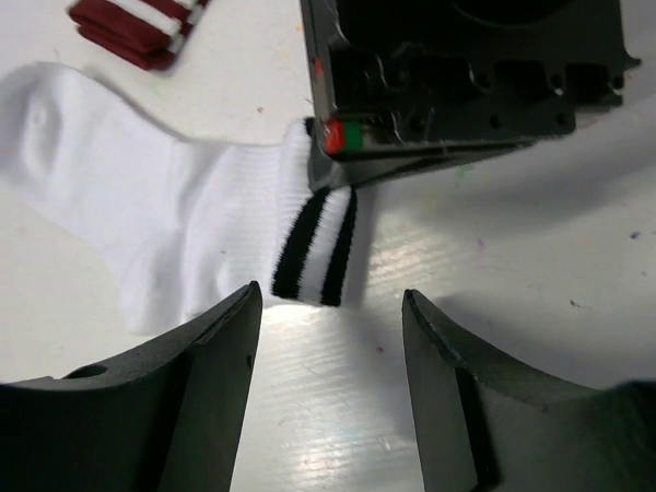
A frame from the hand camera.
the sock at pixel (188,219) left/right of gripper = left
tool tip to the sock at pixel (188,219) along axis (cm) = 7
